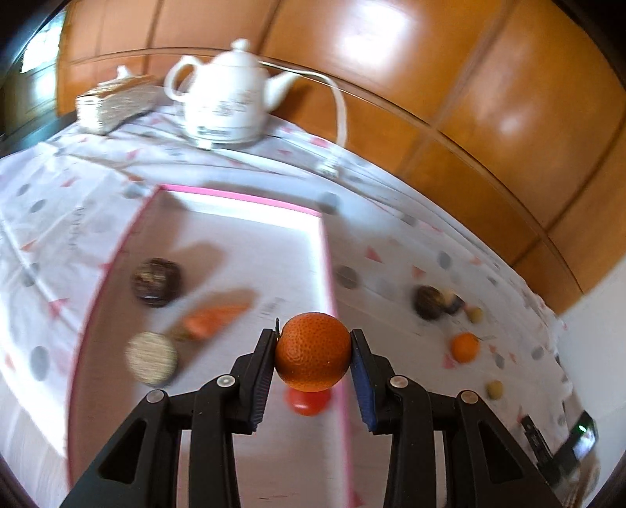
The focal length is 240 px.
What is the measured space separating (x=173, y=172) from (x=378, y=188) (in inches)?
13.42

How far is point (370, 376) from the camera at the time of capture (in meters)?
0.080

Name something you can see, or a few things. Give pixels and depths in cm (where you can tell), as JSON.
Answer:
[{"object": "green light", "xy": [582, 428]}, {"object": "white electric kettle", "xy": [227, 102], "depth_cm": 27.6}, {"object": "dark round fruit", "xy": [156, 281], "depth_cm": 15.3}, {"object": "woven box", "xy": [114, 104]}, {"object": "red tomato", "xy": [307, 402], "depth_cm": 14.2}, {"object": "pink-rimmed white tray", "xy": [323, 251], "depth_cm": 22.5}]

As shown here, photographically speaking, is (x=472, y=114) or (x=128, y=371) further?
(x=472, y=114)

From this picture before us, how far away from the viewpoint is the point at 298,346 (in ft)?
0.329

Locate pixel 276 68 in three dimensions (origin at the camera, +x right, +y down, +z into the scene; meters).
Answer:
(-0.068, -0.399, 0.343)

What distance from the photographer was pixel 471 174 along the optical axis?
0.372 m

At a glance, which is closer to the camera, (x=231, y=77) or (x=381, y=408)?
(x=381, y=408)

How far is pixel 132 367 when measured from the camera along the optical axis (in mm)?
110

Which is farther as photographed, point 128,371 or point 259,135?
point 259,135

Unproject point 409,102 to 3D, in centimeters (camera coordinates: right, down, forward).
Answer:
(17.8, -30.5, 32.8)

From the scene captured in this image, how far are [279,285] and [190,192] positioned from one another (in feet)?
0.452

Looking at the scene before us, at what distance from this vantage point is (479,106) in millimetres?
275

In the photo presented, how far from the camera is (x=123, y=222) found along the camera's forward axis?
0.651ft

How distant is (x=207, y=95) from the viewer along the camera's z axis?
0.265 meters

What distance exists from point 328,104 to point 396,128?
13.7 centimetres

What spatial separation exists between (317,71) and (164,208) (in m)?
0.370

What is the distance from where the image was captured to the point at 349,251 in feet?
0.933
